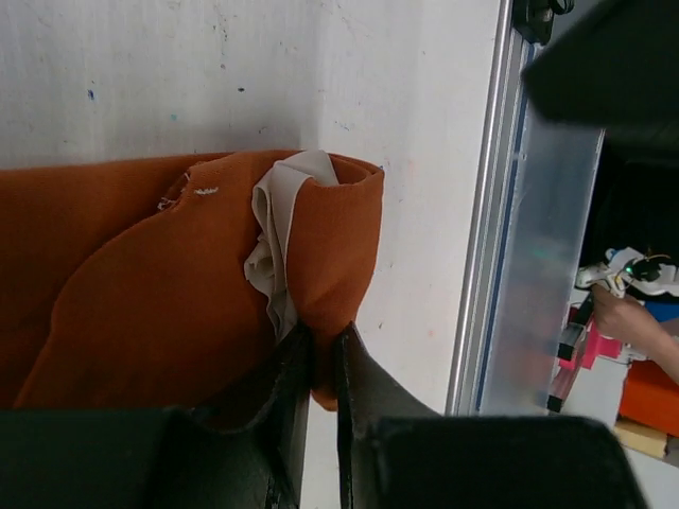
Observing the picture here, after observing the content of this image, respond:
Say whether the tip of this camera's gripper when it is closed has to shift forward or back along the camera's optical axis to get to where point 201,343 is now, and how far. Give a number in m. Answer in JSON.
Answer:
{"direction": "back", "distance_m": 0.035}

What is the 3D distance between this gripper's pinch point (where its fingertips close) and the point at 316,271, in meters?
0.038

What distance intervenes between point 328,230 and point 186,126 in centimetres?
4.5

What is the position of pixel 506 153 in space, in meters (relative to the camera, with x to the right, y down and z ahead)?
(0.124, -0.081, 0.319)

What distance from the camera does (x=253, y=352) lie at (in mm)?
129

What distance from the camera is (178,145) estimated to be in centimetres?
10.5

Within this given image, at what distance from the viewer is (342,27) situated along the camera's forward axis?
146mm

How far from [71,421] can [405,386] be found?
23.8 centimetres

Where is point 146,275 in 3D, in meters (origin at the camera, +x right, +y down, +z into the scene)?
(-0.047, 0.004, 0.097)

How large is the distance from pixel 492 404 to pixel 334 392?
0.404 metres

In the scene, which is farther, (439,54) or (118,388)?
(439,54)

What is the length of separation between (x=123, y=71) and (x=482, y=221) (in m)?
0.262

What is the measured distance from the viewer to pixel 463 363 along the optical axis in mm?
330

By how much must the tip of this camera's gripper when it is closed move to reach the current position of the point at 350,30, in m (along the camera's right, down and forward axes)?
(0.010, -0.108, 0.002)

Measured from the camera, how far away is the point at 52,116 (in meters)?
0.082

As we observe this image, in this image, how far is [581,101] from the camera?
0.072 meters

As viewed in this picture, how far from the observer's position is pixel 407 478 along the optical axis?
1.21 inches

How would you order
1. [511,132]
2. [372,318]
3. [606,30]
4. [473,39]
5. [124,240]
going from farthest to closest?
[511,132] → [473,39] → [372,318] → [124,240] → [606,30]

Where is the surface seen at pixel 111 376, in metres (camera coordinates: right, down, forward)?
(-0.055, 0.028, 0.095)

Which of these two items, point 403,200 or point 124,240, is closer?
point 124,240

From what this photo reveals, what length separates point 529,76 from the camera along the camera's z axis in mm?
78

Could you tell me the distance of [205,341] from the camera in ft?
0.373

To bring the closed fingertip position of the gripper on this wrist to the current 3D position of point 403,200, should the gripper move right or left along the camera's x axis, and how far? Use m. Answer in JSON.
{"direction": "right", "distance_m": 0.037}

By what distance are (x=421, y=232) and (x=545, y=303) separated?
444 millimetres

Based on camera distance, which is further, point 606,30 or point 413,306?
point 413,306

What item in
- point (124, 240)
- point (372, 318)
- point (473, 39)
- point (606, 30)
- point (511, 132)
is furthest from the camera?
point (511, 132)
